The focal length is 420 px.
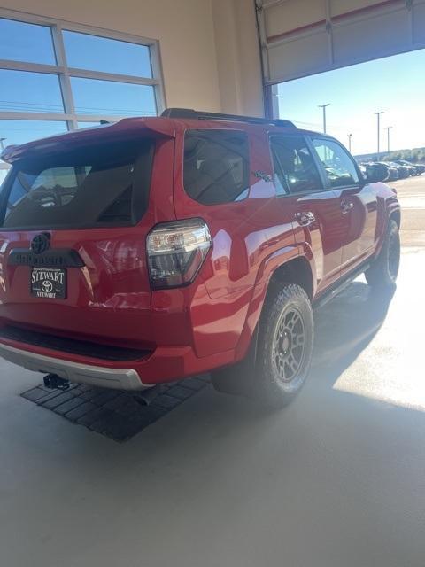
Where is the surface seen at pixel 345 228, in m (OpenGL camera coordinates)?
(1.11, 0.46, -3.48)

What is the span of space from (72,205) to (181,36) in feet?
23.0

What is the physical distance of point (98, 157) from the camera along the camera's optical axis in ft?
6.85

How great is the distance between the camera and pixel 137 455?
2.38 m

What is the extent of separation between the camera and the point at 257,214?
2289mm

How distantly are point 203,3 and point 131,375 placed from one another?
854cm

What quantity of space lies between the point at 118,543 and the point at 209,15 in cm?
912

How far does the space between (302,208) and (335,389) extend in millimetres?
1251

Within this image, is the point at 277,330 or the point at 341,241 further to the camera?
the point at 341,241

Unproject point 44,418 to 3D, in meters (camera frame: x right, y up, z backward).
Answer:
(-1.14, -0.92, -2.85)

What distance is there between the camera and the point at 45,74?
6.23 meters

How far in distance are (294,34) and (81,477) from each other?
8.19 meters

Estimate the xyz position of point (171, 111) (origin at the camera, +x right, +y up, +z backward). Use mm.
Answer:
(-226, 946, -2295)

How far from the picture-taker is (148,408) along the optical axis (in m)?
2.84

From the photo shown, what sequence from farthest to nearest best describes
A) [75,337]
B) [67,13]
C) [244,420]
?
[67,13] > [244,420] > [75,337]

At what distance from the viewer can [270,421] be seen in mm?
2582

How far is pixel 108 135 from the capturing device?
78.5 inches

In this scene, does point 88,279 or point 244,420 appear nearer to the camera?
point 88,279

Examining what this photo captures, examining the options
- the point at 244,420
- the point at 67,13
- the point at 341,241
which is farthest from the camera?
the point at 67,13

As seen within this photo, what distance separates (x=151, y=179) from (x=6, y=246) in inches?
40.0

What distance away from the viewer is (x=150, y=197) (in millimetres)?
1864

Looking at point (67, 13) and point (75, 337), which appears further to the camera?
point (67, 13)

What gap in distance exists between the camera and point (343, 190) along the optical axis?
11.6 feet
